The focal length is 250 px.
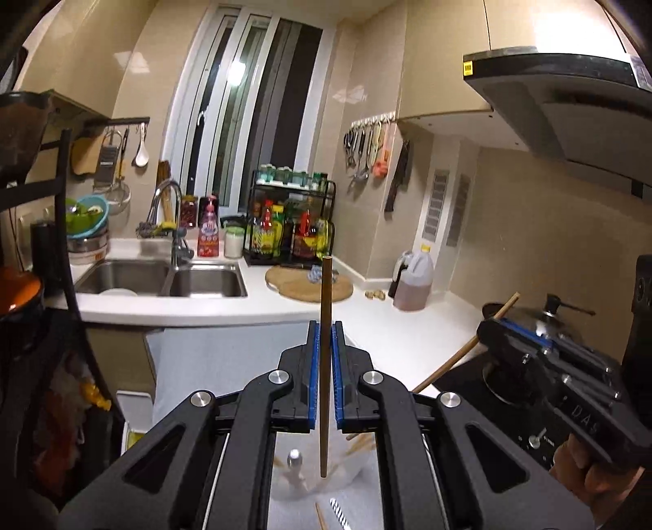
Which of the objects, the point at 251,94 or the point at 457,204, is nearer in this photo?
the point at 457,204

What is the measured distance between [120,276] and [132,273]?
0.067m

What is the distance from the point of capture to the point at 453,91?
0.544 metres

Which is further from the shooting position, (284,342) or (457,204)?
(457,204)

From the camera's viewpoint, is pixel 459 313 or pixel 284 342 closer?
pixel 284 342

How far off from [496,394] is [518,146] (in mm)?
832

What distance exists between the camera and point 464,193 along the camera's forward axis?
88.1cm

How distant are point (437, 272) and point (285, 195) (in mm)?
783

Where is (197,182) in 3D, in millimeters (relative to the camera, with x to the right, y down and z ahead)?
(-654, -417, 1097)

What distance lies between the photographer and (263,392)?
6.9 cm

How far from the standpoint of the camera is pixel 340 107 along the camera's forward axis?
3.797 feet

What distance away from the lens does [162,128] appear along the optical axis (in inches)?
33.07

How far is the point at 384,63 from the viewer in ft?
2.717

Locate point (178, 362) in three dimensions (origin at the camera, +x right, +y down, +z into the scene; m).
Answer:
(-0.359, 0.236, 0.494)

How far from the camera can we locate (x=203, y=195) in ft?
3.694

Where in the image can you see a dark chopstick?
(325, 367)

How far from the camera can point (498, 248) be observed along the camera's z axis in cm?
80.3

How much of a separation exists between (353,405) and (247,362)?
572 mm
